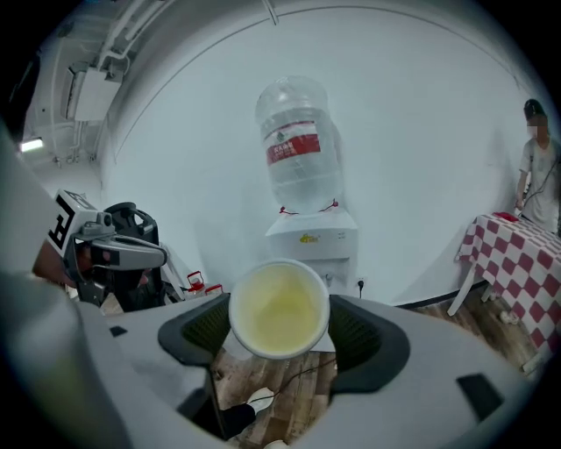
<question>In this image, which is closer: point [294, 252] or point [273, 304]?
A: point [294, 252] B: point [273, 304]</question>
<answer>B</answer>
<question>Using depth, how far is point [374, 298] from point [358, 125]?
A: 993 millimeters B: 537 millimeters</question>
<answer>A</answer>
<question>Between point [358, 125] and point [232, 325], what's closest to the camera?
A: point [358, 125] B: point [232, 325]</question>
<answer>B</answer>
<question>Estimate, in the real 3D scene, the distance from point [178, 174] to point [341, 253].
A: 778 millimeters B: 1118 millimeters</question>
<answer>B</answer>
